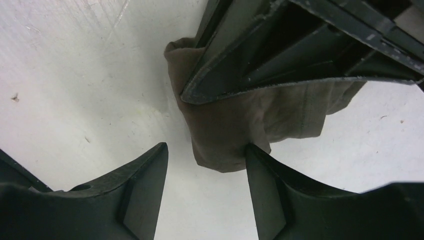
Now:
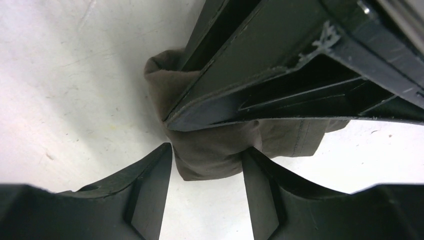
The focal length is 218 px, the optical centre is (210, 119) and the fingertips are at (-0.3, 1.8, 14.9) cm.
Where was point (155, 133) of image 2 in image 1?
[174, 117]
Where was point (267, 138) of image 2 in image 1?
[275, 122]
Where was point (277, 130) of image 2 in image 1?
[283, 112]
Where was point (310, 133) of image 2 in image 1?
[313, 111]
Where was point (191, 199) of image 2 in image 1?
[209, 187]
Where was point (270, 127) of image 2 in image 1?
[276, 110]
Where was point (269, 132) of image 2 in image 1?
[276, 116]
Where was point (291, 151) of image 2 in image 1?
[298, 131]
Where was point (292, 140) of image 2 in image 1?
[298, 120]
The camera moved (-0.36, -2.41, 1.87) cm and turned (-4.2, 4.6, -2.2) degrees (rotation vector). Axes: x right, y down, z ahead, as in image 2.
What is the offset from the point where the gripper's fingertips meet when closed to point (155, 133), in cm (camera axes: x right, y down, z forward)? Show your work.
Same point in image 1: (174, 117)
Lens distortion: small
Corrected for the turn = (174, 117) rotated by (4.2, -4.6, 2.2) degrees = (156, 99)
Shift in y = 99 - 133 = -34 px
Pixels from centre = 99 - 119 = -20 px
Depth = (focal length * move down - pixels from centre * move ahead) / shift = (218 * (-2.41) - (-20) * 1.87) / (-34) = (-525.38 - (-37.4)) / (-34) = -487.98 / (-34) = 14.4 cm
Right of the camera = (x - centre x) * depth / focal length = (155 - 210) * 14.4 / 218 = -3.6 cm
Down from the camera = (y - centre y) * depth / focal length = (133 - 119) * 14.4 / 218 = 0.9 cm
Offset = (right, down, depth) - fingertips = (-3.6, 0.9, 14.4) - (-0.3, 1.8, 14.9) = (-3.3, -0.9, -0.5) cm
If I closed now, would that point be between the fingertips? maybe
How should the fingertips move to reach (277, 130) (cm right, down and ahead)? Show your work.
Same point in image 1: (283, 112)
Lens distortion: small
Corrected for the turn = (283, 112) rotated by (4.2, -4.6, 2.2) degrees = (265, 99)
Shift in y = 99 - 130 = -31 px
Pixels from centre = 99 - 119 = -20 px
Depth = (focal length * move down - pixels from centre * move ahead) / shift = (218 * (-2.41) - (-20) * 1.87) / (-31) = (-525.38 - (-37.4)) / (-31) = -487.98 / (-31) = 15.7 cm
Right of the camera = (x - centre x) * depth / focal length = (277 - 210) * 15.7 / 218 = 4.8 cm
Down from the camera = (y - centre y) * depth / focal length = (130 - 119) * 15.7 / 218 = 0.8 cm
Offset = (right, down, depth) - fingertips = (4.8, 0.8, 15.7) - (-0.3, 1.8, 14.9) = (5.1, -1.0, 0.8) cm
If I closed now, would that point be between the fingertips? no
